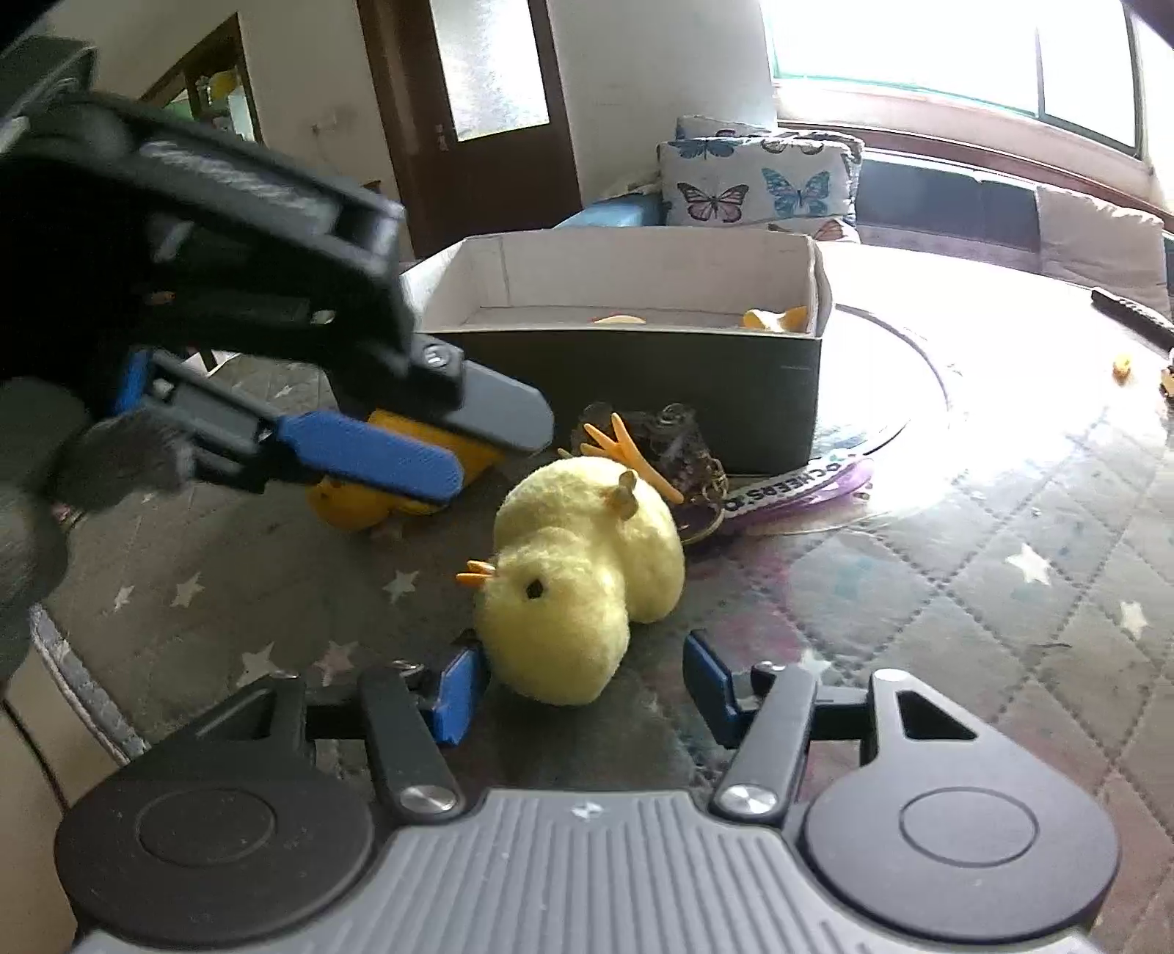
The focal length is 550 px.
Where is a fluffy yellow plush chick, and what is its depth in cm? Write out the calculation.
Position in the image: (585, 541)
Edges: (491, 667), (648, 483)
Size in pixels = √((648 - 491)² + (667 - 483)²) = 242 px
True size ≈ 6.3 cm
Depth = focal length · true size / size in pixels = 550 · 6.3 / 242 = 14.3 cm
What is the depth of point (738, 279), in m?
0.358
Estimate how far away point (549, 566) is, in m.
0.126
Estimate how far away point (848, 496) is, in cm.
22.2
